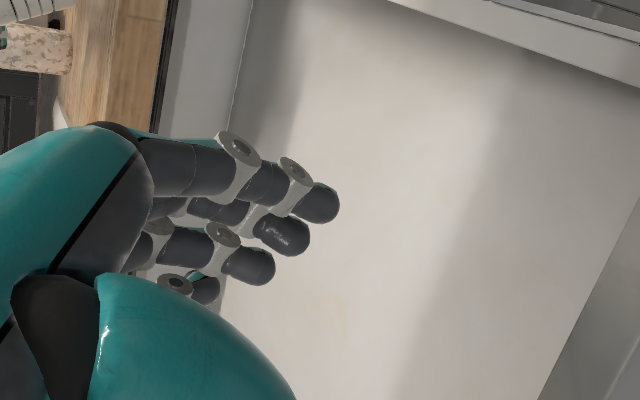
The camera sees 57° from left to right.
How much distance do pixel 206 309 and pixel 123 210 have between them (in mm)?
17

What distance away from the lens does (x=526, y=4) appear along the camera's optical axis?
0.29m

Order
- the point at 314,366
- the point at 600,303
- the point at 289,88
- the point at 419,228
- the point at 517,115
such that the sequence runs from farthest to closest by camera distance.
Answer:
the point at 289,88 > the point at 314,366 > the point at 419,228 > the point at 517,115 > the point at 600,303

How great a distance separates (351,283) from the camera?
44.9cm

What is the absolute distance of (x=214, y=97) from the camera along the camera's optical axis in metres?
0.63

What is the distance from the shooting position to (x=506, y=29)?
23.1cm

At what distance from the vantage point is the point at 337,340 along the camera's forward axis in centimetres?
46.4

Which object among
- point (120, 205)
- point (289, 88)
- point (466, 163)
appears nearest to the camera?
point (120, 205)

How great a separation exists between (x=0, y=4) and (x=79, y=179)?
37.7 centimetres

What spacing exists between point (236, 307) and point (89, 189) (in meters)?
0.57

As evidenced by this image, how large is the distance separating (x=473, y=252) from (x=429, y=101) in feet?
0.33

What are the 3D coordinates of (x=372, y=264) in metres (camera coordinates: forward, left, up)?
(0.427, -0.038, -0.047)

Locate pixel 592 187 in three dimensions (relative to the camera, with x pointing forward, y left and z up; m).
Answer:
(0.282, -0.130, 0.006)

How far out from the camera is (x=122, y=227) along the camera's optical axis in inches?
2.77

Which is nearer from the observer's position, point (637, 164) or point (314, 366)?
point (637, 164)

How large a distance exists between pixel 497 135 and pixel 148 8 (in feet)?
0.99

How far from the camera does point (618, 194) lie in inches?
10.68

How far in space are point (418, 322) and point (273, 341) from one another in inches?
8.18

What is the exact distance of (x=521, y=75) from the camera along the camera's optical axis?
1.043 feet

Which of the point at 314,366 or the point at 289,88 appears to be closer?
the point at 314,366

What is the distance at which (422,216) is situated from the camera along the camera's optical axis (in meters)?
0.38

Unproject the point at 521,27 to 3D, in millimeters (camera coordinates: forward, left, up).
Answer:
(225, -77, 65)
